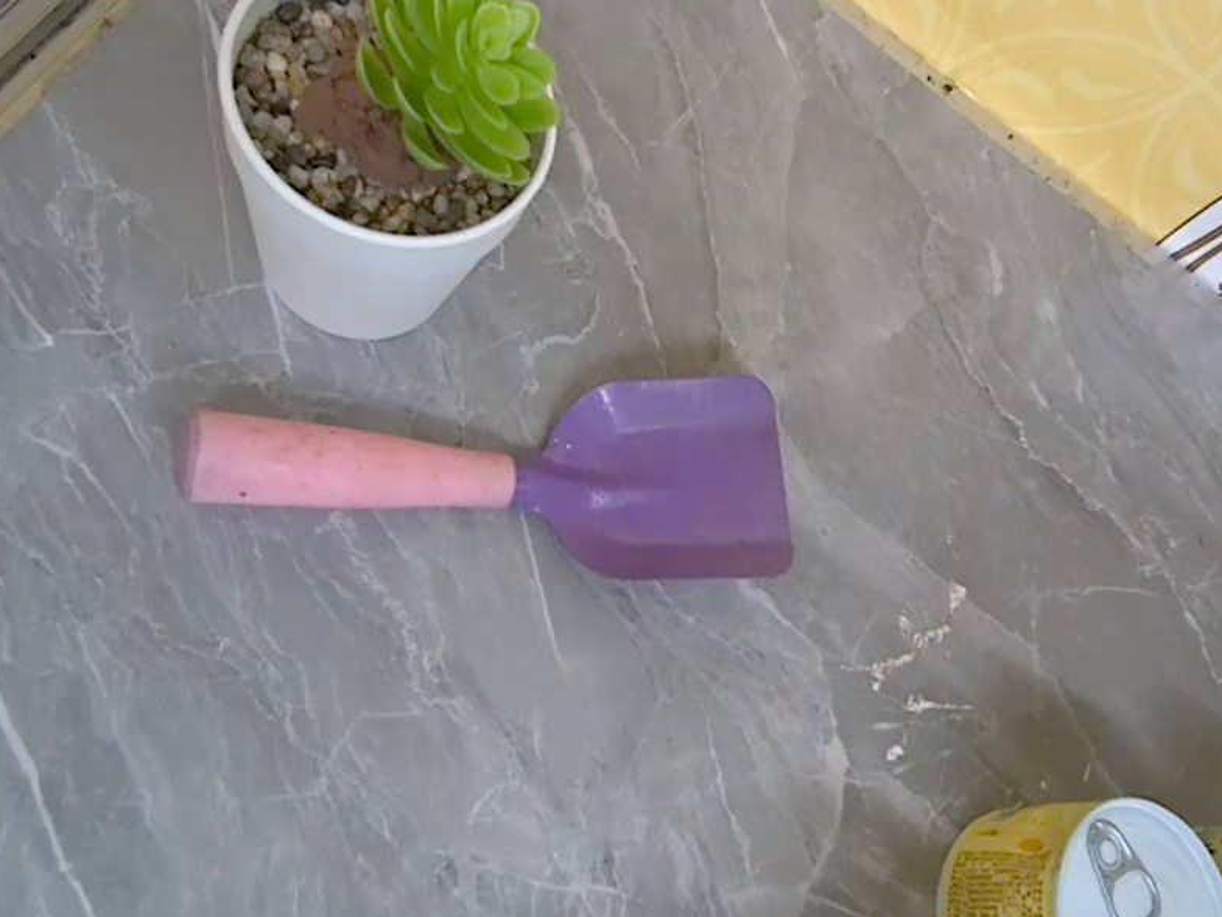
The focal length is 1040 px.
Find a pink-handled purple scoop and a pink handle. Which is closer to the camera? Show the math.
Pink-handled purple scoop: pixel (659, 489), depth ~ 36.9 cm
Pink handle: pixel (243, 456), depth ~ 30.0 cm
Depths: 30.0 < 36.9
Answer: pink handle
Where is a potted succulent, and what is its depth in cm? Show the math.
Location: (389, 73)
Opposite edges: (238, 177), (554, 82)
Apparent size = sqrt((554 - 238)**2 + (177 - 82)**2) = 330 px
True size ~ 8.6 cm
Distance = focal length * true size / apparent size = 1040 * 8.6 / 330 = 27.1 cm
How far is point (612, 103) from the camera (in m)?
0.43
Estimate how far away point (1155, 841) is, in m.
0.34
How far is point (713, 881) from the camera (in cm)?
34.7
